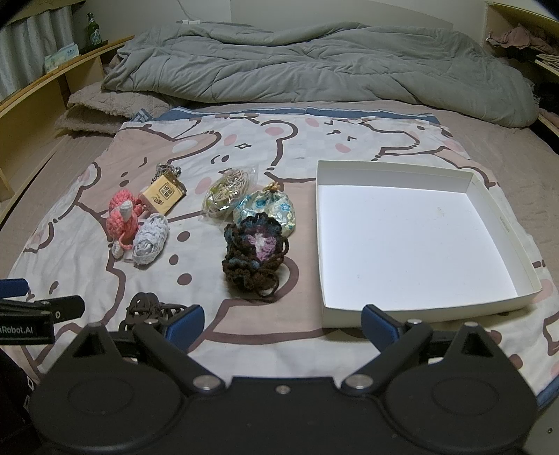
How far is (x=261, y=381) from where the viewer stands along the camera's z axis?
56 millimetres

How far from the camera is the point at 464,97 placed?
0.686 meters

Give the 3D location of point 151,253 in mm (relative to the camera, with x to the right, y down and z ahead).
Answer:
(-190, 16, 335)

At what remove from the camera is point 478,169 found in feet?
1.413

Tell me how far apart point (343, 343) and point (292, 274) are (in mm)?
108

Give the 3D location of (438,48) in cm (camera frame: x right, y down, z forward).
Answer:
(68.5, -86.6, 76.3)

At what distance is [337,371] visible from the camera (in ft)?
0.757

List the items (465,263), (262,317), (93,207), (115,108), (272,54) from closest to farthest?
(262,317) → (465,263) → (93,207) → (115,108) → (272,54)

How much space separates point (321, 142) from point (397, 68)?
0.520 metres

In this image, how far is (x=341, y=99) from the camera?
29.23 inches

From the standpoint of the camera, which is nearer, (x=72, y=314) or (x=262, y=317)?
(x=72, y=314)

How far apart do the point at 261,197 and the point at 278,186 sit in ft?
0.154

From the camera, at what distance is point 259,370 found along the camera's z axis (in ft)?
0.794

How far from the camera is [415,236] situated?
356 millimetres

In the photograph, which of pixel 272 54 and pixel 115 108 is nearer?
pixel 115 108

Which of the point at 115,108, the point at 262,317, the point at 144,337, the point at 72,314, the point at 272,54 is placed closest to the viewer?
the point at 144,337

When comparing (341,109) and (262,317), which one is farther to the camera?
(341,109)

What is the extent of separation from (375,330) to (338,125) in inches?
23.42

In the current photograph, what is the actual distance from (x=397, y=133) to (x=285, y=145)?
0.948 ft

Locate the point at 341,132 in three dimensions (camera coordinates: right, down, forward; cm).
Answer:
(13.5, -26.3, 57.3)

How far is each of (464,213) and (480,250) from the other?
0.275ft

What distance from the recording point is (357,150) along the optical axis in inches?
20.56

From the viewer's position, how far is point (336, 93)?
2.414ft
